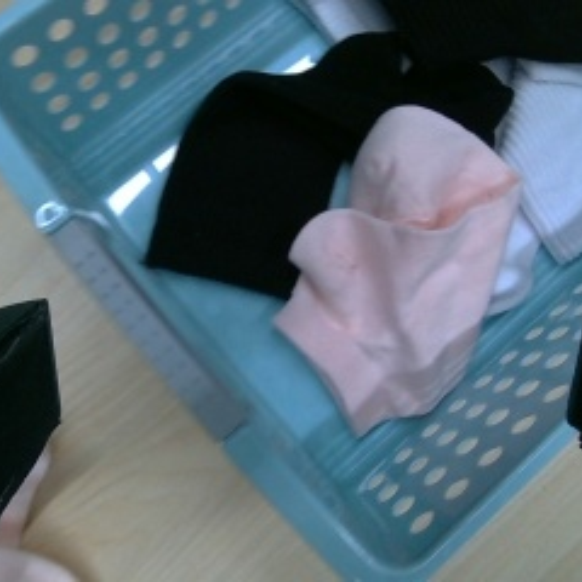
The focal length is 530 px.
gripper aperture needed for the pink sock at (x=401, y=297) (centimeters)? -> 8.1
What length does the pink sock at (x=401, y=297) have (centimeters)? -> 11.6
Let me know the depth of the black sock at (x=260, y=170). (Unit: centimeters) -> 23.8
